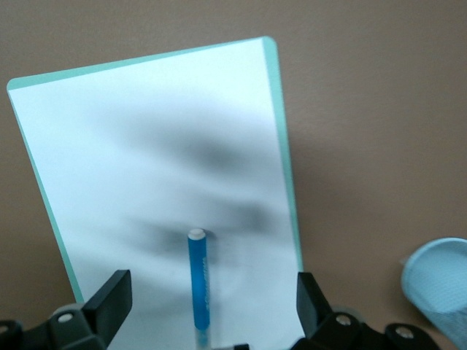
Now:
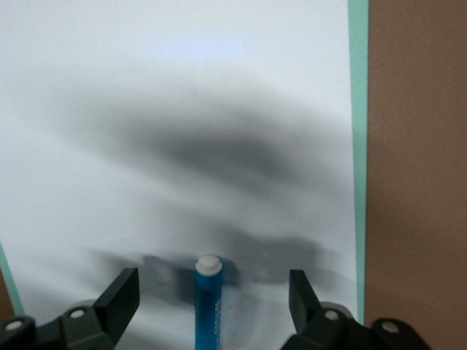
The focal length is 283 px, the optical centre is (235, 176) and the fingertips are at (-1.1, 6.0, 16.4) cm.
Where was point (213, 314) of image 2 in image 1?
[202, 265]
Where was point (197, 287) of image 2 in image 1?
[190, 247]
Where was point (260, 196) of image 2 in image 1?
[228, 177]
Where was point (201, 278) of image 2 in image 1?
[192, 241]
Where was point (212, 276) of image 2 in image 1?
[199, 239]
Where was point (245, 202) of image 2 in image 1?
[219, 182]
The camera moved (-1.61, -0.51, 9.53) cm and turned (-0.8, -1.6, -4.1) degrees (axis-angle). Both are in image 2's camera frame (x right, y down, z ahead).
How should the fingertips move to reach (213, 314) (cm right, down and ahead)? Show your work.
Match in image 1: (202, 265)
Lens distortion: small
With the camera's turn undone = (202, 265) rotated by (0.8, 1.6, 4.1) degrees = (204, 258)
Parallax in y = 258 - 314 = -56 px
Pixels from centre = 258 - 176 = 82 px
Depth = (focal length * move down - pixels from centre * move ahead) / parallax = (283 * (-0.51) - 82 * 9.53) / (-56) = (-144.33 - 781.46) / (-56) = -925.79 / (-56) = 16.5 cm
Right of the camera = (x - centre x) * depth / focal length = (213 - 235) * 16.5 / 283 = -1.3 cm
Down from the camera = (y - centre y) * depth / focal length = (314 - 176) * 16.5 / 283 = 8.0 cm
Offset = (right, down, depth) - fingertips = (-1.3, 8.0, 16.5) - (-1.1, 6.0, 16.4) = (-0.2, 2.0, 0.1) cm
Is that point where the fingertips would close? no
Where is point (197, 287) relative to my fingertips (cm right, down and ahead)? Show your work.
Match in image 1: (190, 247)
Lens distortion: small
With the camera's turn undone = (190, 247) rotated by (0.8, 1.6, 4.1) degrees = (193, 239)
Parallax in y = 239 - 287 = -48 px
Pixels from centre = 239 - 176 = 63 px
Depth = (focal length * move down - pixels from centre * move ahead) / parallax = (283 * (-0.51) - 63 * 9.53) / (-48) = (-144.33 - 600.39) / (-48) = -744.72 / (-48) = 15.5 cm
Right of the camera = (x - centre x) * depth / focal length = (197 - 235) * 15.5 / 283 = -2.1 cm
Down from the camera = (y - centre y) * depth / focal length = (287 - 176) * 15.5 / 283 = 6.1 cm
Offset = (right, down, depth) - fingertips = (-2.1, 6.1, 15.5) - (-1.1, 6.0, 16.4) = (-1.0, 0.1, -0.9) cm
Is that point where the fingertips would close? yes
